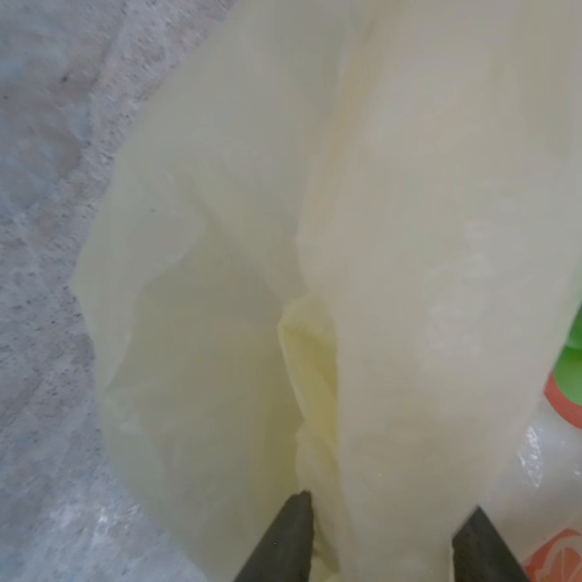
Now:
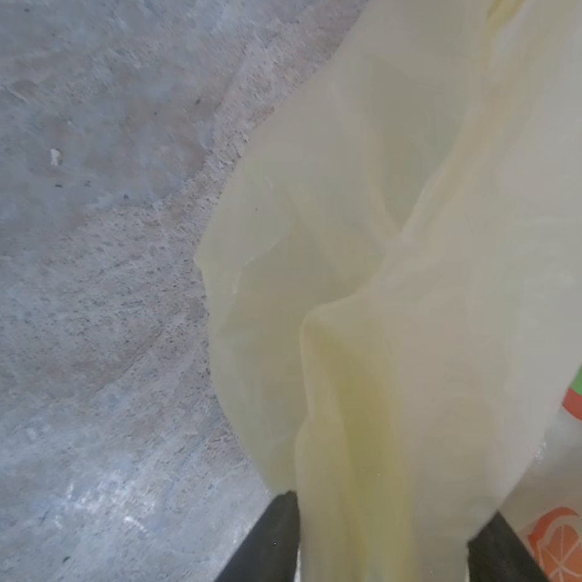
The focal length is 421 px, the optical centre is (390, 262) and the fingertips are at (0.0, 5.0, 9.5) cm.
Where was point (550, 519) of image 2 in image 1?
[550, 545]
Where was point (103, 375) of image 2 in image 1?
out of view
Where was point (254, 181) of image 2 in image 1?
[145, 172]
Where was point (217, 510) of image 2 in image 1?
out of view
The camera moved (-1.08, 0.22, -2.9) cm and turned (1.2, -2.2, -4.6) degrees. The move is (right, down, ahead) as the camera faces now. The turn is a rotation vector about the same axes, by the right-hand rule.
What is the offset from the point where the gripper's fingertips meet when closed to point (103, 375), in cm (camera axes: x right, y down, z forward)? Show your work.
In image 1: out of view, so can't triangulate
Estimated depth: about 13.0 cm
Right of the camera: about -8.8 cm
Down from the camera: about 3.3 cm
Offset = (right, down, depth) - fingertips = (-8.8, 3.3, 13.0) - (0.0, 5.0, 9.5) = (-8.8, -1.7, 3.5) cm
Between the fingers? no
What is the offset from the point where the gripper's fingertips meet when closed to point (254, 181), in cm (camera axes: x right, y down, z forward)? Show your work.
In image 1: (145, 172)
Lens distortion: small
Corrected for the turn = (145, 172) rotated by (-1.2, 2.2, 4.6) degrees = (175, 165)
Parallax in x = 175 - 254 = -79 px
Pixels from centre = 175 - 390 = -215 px
Depth = (focal length * move right - pixels from centre * move ahead) / parallax = (421 * (-1.08) - (-215) * (-2.9)) / (-79) = (-454.68 - 623.5) / (-79) = -1078.18 / (-79) = 13.6 cm
Right of the camera = (x - centre x) * depth / focal length = (254 - 390) * 13.6 / 421 = -4.4 cm
Down from the camera = (y - centre y) * depth / focal length = (181 - 262) * 13.6 / 421 = -2.6 cm
Offset = (right, down, depth) - fingertips = (-4.4, -2.6, 13.6) - (0.0, 5.0, 9.5) = (-4.4, -7.6, 4.1) cm
Between the fingers? no
